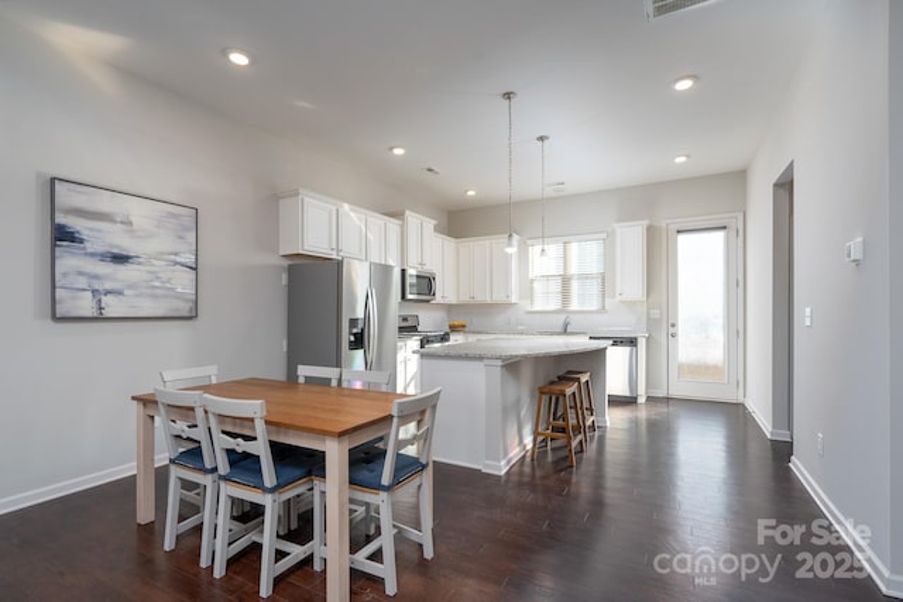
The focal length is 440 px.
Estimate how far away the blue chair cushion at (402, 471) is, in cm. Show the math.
Opposite edges: (350, 484), (418, 456)
Actual span ≈ 34.3 cm
Span in the image = √((418 - 350)² + (484 - 456)²) = 74 px
Distance from the camera = focal length · actual span / span in the image = 440 · 34.3 / 74 = 203.9 cm
